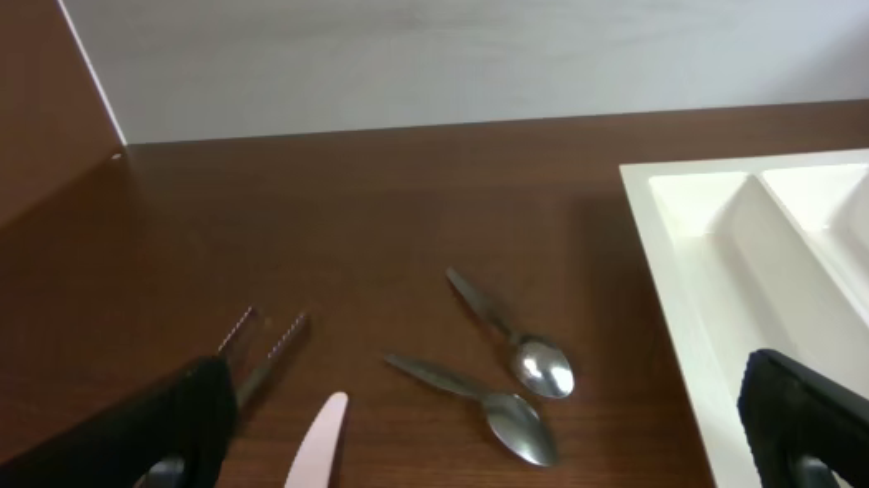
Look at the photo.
What's the end-effector-frame vertical offset between the gripper's line and the large metal spoon at 520,430?
Answer: down by 0.153 m
The large metal spoon at 520,430, left of the hand or right of it?
Answer: right
gripper pushed 0.3 m where it points... still short of the large metal spoon at 520,430? True or false?
Answer: false
